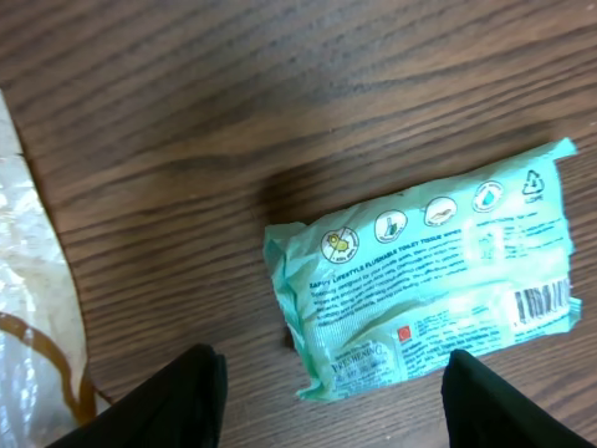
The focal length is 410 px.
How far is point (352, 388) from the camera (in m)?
0.150
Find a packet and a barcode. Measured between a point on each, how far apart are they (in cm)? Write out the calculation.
Packet: at (422, 274), depth ≈ 14.4 cm
Barcode: at (544, 300), depth ≈ 15.7 cm
Offset across the image ≈ 5.2 cm
Depth offset = 15.7 − 14.4 = 1.3 cm
Straight-line distance = √(offset across the image² + depth offset²) = √(5.2² + 1.3²) = 5.4 cm
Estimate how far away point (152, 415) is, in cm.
6.3
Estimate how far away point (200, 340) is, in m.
0.172
